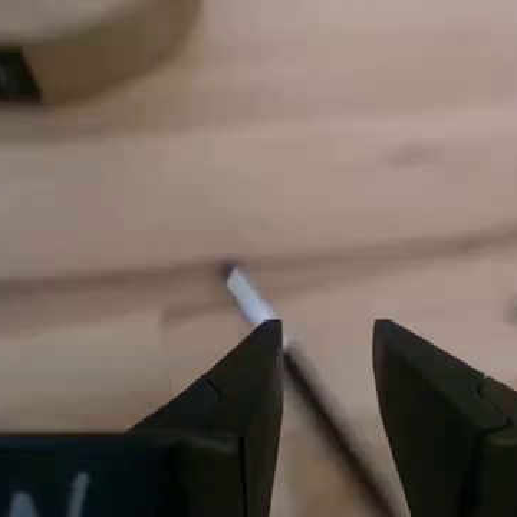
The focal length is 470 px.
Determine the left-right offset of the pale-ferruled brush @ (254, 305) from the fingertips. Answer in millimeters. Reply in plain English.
I'd say 22 mm left.

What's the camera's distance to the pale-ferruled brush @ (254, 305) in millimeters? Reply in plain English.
About 162 mm from the camera.

